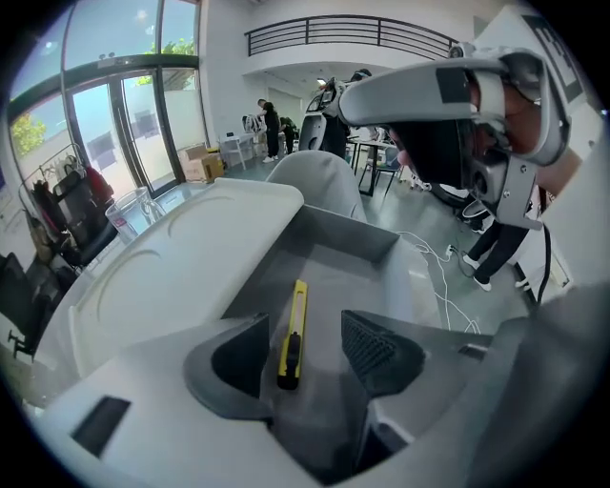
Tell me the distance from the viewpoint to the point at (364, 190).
The camera sees the point at (364, 190) at a depth of 1.988 m.
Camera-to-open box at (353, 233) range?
From the viewpoint of this photo, the open box at (353, 233) is 0.174 m away.
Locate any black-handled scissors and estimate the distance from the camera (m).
The camera can't see the black-handled scissors from here.
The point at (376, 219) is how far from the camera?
The point at (376, 219) has a depth from the camera of 1.540 m.
